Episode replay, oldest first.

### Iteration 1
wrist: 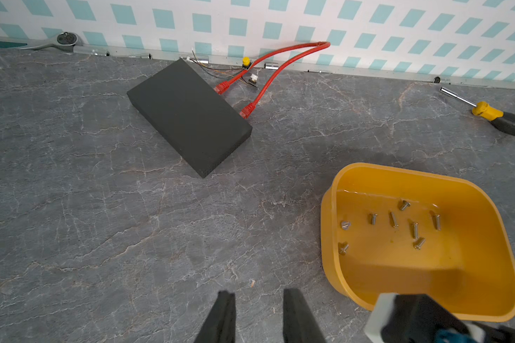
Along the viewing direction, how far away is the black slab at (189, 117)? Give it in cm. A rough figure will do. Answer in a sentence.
Its depth is about 34 centimetres.
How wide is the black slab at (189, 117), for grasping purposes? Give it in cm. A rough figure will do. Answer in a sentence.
My estimate is 10 centimetres.

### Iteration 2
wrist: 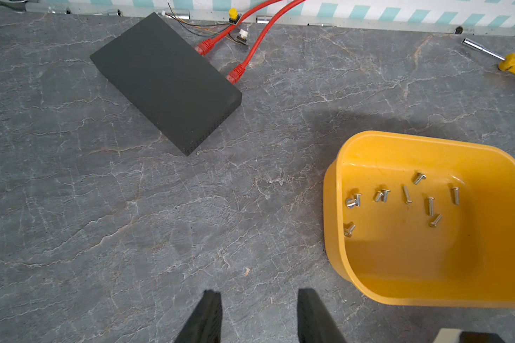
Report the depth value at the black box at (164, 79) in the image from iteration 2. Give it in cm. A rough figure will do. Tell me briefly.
About 28 centimetres.
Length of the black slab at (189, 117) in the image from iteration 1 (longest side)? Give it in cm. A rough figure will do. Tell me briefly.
Maybe 16 centimetres.
